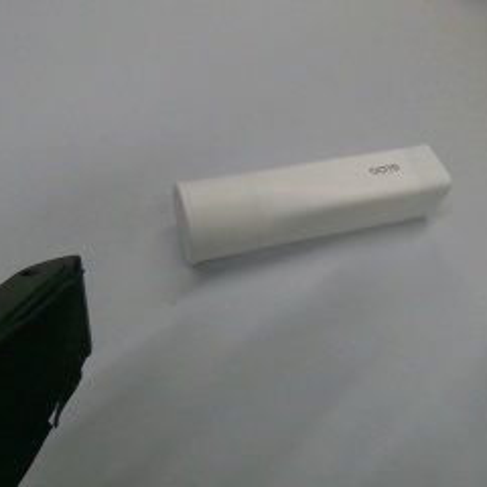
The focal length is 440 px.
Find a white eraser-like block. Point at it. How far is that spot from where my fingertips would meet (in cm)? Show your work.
Where the fingertips would meet: at (287, 272), depth ≈ 11.4 cm
White eraser-like block: at (311, 203), depth ≈ 13.5 cm
Forward = object depth − fingertip depth = 13.5 − 11.4 = 2.1 cm
Right of the fingertips ≈ 0.9 cm
Down from the fingertips ≈ -2.0 cm
Distance = √(forward² + right² + down²) = √(2.1² + 0.9² + (-2.0)²) = 3.0 cm
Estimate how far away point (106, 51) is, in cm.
19.4
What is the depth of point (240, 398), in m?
0.12
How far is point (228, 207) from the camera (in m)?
0.13
